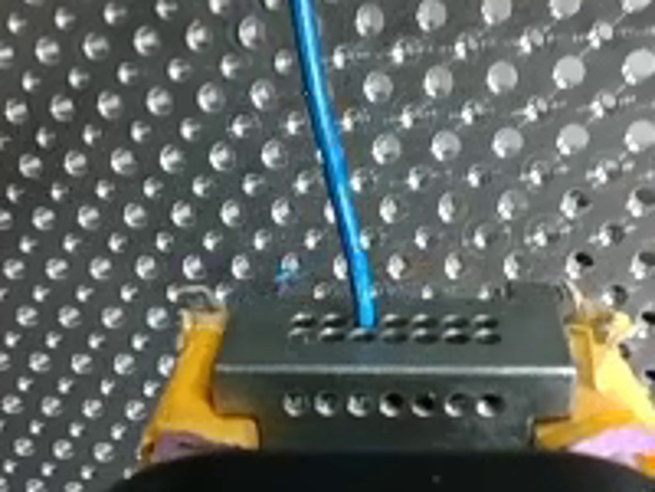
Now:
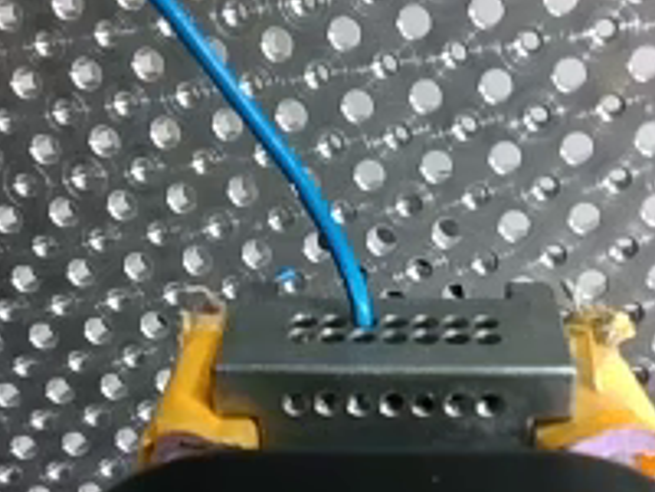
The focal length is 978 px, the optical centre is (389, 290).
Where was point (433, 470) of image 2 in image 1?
on the gripper
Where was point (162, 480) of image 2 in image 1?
on the gripper
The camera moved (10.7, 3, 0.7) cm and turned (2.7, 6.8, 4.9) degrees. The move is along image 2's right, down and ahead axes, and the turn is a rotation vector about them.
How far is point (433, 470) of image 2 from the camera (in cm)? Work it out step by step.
Match in image 1: it moves with the camera, so can't triangulate
Depth ≈ 8.7 cm
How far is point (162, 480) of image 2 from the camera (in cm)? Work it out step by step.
Match in image 1: it moves with the camera, so can't triangulate
Depth ≈ 8.6 cm
